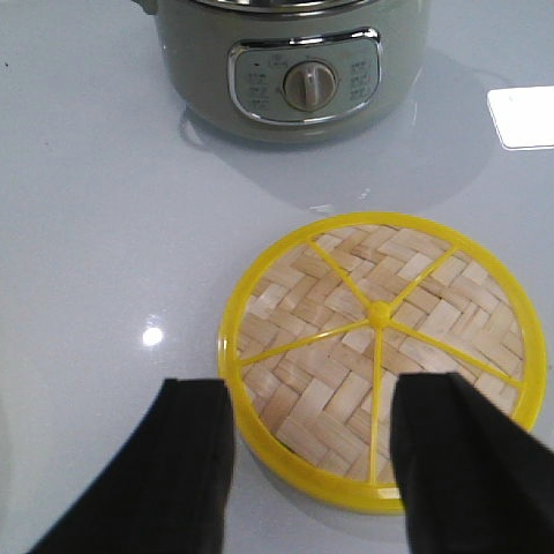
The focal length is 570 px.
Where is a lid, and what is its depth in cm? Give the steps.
Position in the image: (358, 300)
Opposite edges: (244, 435), (505, 270)
Size in pixels = sqrt((505 - 244)**2 + (435 - 270)**2) = 309 px
Physical size ~ 21.9 cm
Depth = focal length * physical size / size in pixels = 570 * 21.9 / 309 = 40.4 cm
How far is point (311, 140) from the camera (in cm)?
50.2
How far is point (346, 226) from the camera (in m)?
0.45
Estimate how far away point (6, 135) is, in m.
0.55
